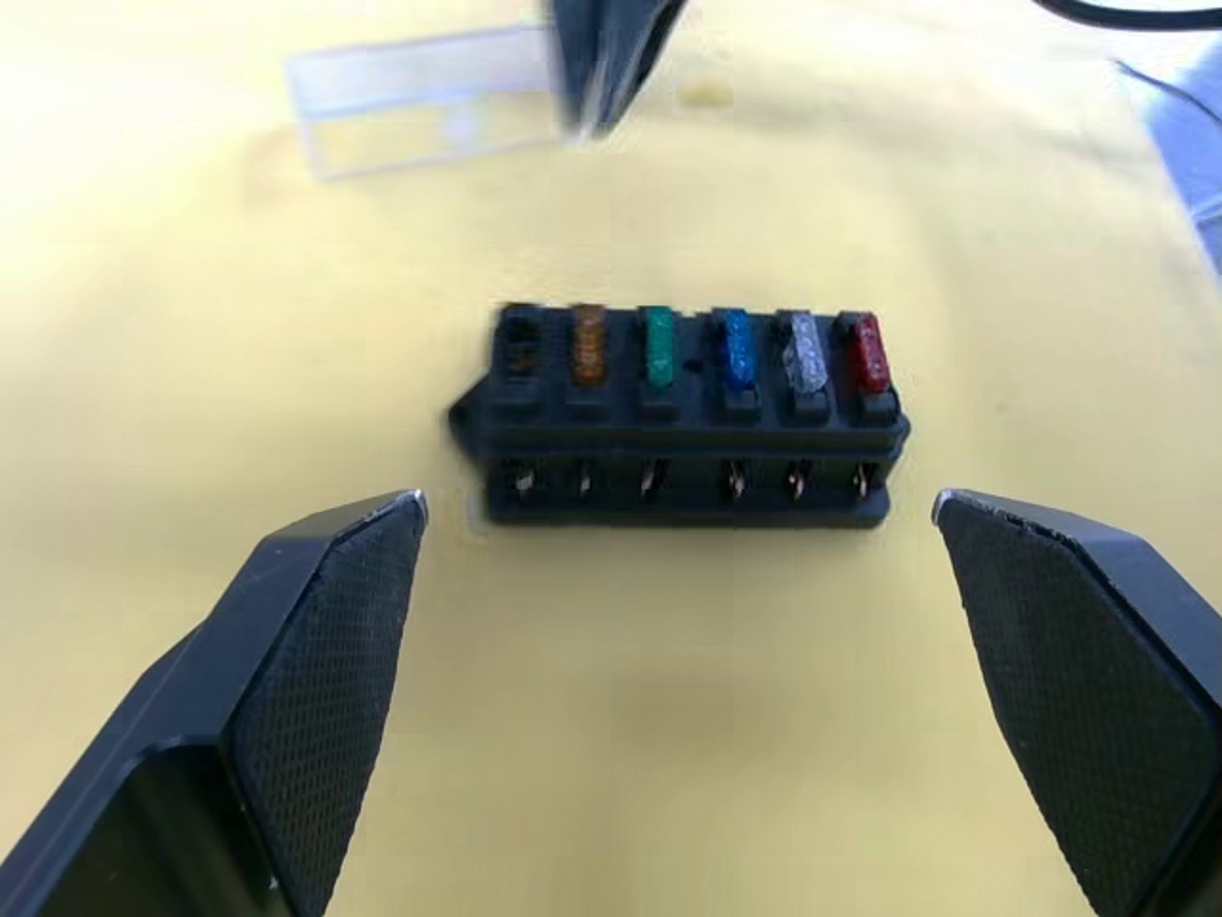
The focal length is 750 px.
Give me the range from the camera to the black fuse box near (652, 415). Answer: approximately 6.2 inches
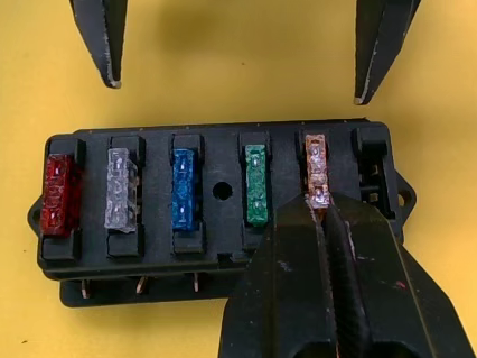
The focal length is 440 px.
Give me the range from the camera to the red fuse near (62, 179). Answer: approximately 4.1 inches
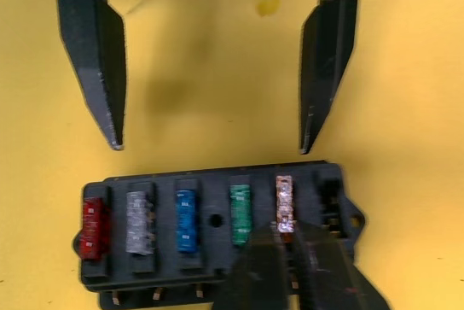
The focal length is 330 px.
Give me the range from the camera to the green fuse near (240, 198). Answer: approximately 4.3 inches
